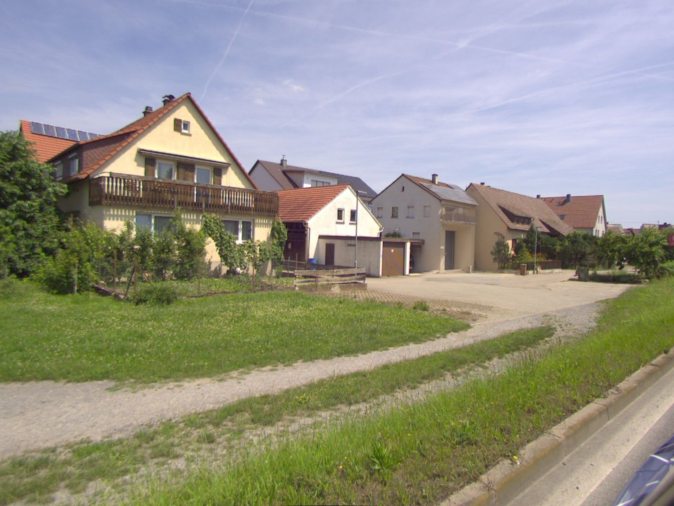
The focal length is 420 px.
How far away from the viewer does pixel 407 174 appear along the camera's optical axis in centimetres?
4508

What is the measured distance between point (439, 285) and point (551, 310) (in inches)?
336

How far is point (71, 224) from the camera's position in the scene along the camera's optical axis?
1890cm

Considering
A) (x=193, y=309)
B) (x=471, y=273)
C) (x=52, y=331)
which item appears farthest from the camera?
(x=471, y=273)

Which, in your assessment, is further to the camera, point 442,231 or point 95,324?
point 442,231

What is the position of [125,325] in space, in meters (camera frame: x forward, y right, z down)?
(8.51, -4.34, 1.43)

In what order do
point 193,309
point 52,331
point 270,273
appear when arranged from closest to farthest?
point 52,331 < point 193,309 < point 270,273

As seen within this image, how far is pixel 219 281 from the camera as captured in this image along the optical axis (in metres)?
17.3

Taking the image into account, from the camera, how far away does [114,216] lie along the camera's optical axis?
1788 centimetres

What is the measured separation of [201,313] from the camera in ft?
32.7

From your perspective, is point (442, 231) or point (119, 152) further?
point (442, 231)

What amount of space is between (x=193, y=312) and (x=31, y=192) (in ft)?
55.6

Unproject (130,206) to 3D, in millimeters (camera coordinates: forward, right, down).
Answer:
(18301, -9162, -1968)

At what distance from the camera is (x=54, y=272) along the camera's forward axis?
527 inches

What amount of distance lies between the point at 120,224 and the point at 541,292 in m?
19.0

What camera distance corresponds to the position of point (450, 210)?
43970 millimetres

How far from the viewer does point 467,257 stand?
128ft

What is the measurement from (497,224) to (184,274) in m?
45.5

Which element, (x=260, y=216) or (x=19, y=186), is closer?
(x=19, y=186)

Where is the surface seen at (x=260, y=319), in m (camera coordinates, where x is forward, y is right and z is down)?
(9.41, -1.71, 1.44)

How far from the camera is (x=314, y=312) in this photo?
10692mm

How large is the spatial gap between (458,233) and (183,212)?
32.3 m

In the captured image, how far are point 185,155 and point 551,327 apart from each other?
18777 mm
